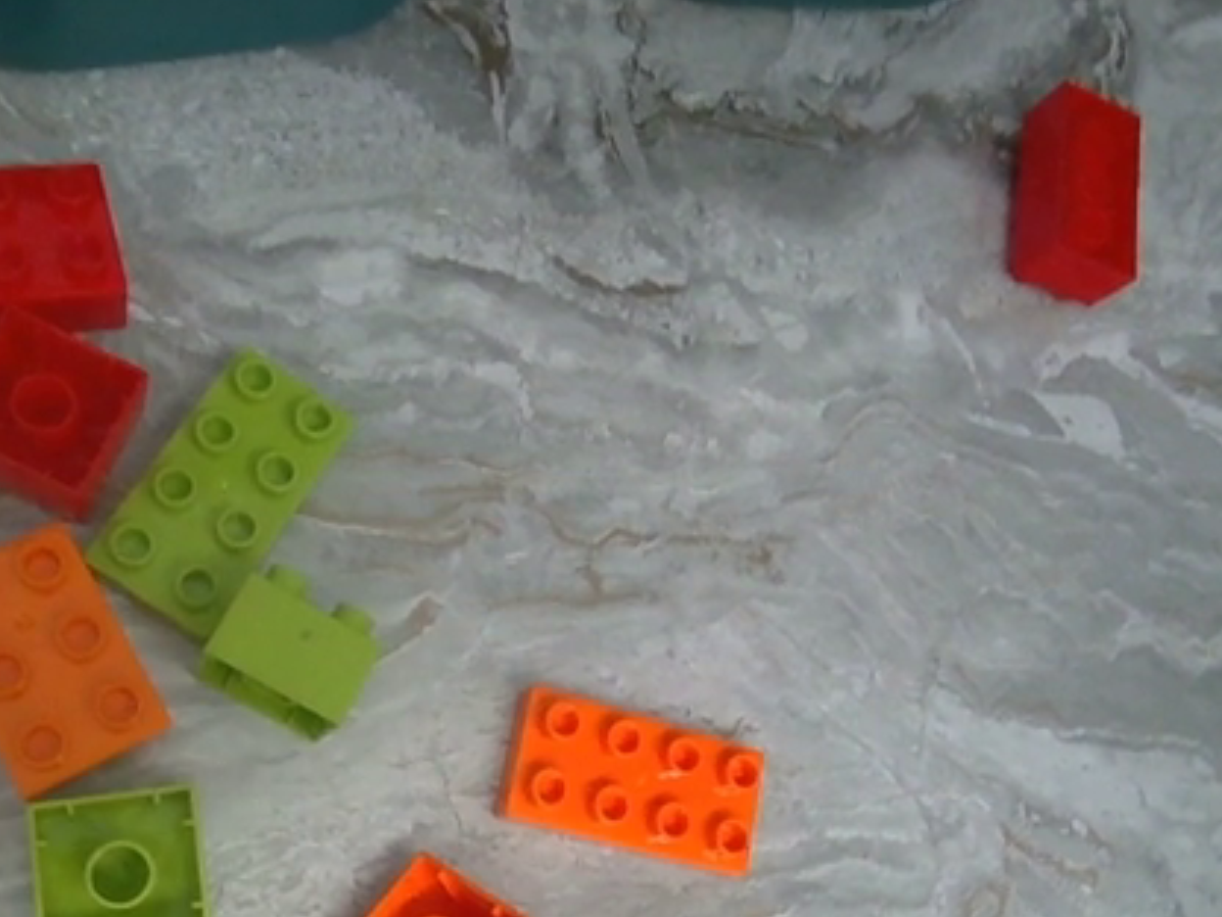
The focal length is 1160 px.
Input: If the lime green lego near [248, 457] were slid sideways to the farther side edge of the photo, which edge would it reach, left or right?
Output: right
Input: Which side of centre would the lime green lego near [248, 457] appear on in a copy of this photo wrongly mirrored left-to-right twice, left or right?
Output: left
